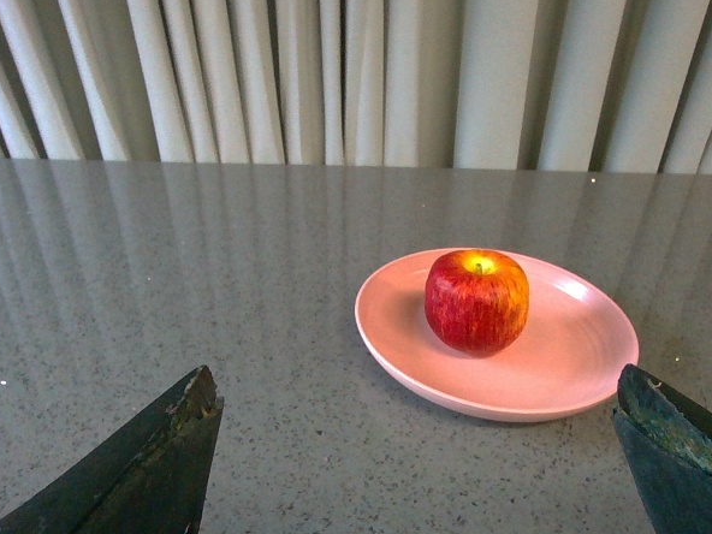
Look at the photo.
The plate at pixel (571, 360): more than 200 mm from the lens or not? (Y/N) Y.
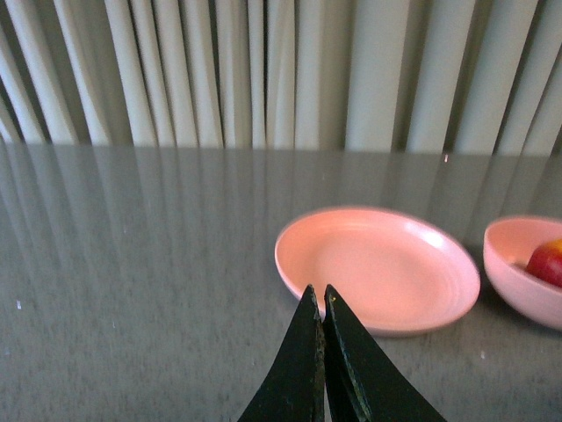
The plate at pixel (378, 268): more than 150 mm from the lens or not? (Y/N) Y.
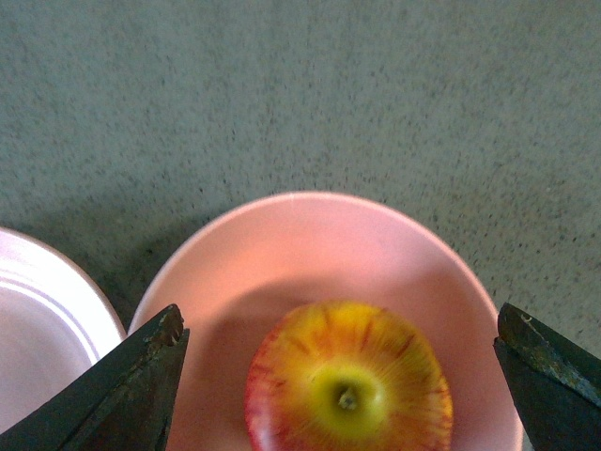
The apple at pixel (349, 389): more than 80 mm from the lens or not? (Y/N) Y.
